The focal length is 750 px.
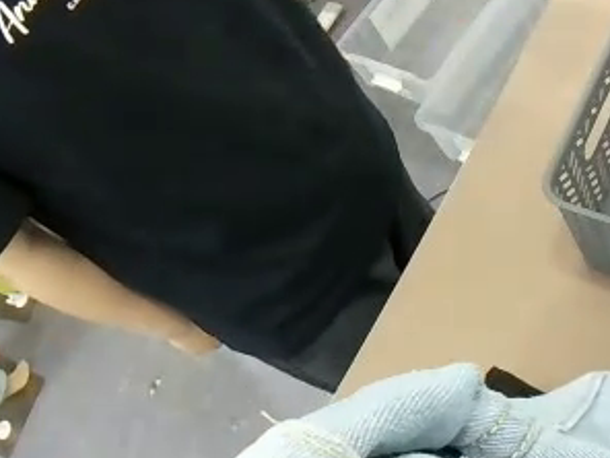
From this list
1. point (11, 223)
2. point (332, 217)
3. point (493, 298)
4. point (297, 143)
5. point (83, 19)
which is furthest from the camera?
point (332, 217)

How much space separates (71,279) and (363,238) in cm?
32.8

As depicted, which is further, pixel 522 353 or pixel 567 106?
pixel 567 106

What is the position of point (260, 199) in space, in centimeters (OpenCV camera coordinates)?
(-4.2, -2.9, 71.1)

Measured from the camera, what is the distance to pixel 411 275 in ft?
2.358

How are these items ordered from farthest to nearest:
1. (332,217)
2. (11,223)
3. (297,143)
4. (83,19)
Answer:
(332,217) > (297,143) > (11,223) > (83,19)

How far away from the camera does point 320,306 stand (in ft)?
2.716

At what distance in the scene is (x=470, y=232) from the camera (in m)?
0.710

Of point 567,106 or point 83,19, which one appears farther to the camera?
point 567,106

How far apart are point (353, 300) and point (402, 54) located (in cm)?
136.6

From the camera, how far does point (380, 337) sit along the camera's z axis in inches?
27.65

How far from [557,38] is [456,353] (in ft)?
1.208

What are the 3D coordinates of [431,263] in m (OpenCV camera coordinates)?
(0.122, 0.032, 0.714)

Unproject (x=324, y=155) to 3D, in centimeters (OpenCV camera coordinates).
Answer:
(2.0, -7.4, 75.2)

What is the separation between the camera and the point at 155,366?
6.544 feet

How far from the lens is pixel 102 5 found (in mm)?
557

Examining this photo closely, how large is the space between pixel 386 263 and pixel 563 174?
35.6 centimetres

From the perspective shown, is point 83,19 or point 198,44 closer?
point 83,19

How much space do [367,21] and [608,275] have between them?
5.168ft

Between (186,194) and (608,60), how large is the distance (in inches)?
15.23

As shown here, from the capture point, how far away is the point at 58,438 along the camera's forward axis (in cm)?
204.5

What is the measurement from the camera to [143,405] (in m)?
1.947

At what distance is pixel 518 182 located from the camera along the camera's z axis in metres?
0.709
